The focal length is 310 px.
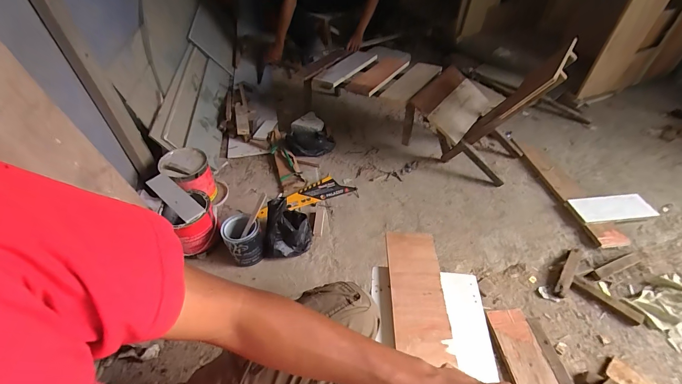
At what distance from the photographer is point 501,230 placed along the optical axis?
1.03 meters

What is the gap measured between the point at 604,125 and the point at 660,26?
1.736ft

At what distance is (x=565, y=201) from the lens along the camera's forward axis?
1.08 m

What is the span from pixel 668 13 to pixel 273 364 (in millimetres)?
2209

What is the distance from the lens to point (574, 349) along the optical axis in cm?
80.9

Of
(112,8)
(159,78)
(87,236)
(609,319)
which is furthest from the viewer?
(159,78)

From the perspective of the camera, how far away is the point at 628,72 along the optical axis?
1.59m

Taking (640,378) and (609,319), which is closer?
(640,378)

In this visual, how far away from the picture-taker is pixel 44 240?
198 millimetres

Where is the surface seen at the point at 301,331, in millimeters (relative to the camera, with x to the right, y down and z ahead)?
(-44, 154, 347)

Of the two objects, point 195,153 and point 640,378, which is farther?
point 195,153

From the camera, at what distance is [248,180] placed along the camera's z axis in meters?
1.23

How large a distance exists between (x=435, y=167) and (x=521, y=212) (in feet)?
1.13

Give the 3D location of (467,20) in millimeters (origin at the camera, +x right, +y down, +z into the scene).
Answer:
(854, -1159, 2128)

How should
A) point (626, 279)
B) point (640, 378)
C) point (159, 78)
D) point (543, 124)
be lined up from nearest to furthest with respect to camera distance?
point (640, 378)
point (626, 279)
point (159, 78)
point (543, 124)

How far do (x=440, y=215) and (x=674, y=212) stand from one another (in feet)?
2.64

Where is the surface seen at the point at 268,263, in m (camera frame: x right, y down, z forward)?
(-0.219, 0.215, 0.946)

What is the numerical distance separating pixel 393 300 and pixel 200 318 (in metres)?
0.40

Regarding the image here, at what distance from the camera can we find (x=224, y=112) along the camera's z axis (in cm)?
151.0

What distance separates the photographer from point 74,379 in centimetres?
19.4

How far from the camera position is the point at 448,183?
119.9 cm

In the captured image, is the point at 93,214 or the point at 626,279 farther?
the point at 626,279

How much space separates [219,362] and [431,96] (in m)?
1.09
